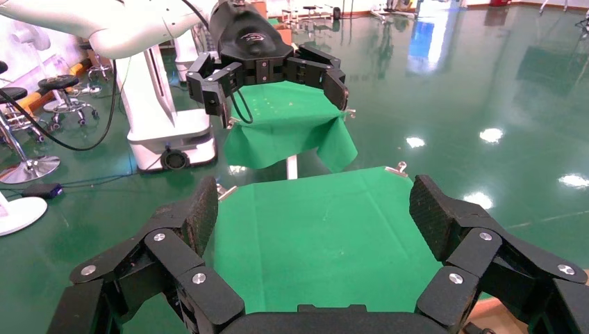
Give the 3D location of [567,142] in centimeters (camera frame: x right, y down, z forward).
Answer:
(176.0, -17.8, 194.6)

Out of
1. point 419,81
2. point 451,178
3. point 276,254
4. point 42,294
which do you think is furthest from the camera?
point 419,81

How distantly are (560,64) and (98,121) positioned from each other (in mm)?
4588

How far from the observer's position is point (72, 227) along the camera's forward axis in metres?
1.59

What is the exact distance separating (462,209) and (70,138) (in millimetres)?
2944

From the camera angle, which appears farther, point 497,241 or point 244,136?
point 244,136

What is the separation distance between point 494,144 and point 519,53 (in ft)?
7.53

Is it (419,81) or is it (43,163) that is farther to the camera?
(419,81)

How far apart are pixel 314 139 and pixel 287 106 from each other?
0.20m

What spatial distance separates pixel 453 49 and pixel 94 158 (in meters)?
3.87

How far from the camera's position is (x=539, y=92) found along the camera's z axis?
2602mm

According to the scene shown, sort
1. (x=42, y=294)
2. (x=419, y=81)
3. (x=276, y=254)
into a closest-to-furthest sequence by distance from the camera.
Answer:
(x=276, y=254) → (x=42, y=294) → (x=419, y=81)

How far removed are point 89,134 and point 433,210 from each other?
2.88 meters

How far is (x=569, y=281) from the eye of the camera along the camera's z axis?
0.08 meters

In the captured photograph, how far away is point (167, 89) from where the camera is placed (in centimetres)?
185.2

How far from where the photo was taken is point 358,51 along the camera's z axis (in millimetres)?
3646

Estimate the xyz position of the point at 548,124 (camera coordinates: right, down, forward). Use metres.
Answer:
(1.809, -0.326, 2.153)

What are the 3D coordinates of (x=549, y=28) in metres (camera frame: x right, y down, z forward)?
(3.621, -2.031, 4.293)

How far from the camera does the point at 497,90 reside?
264.9cm

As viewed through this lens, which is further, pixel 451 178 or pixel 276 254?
pixel 451 178

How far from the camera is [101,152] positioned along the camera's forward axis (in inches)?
86.48

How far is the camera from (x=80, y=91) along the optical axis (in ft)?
10.24

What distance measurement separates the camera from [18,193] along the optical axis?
1829 mm
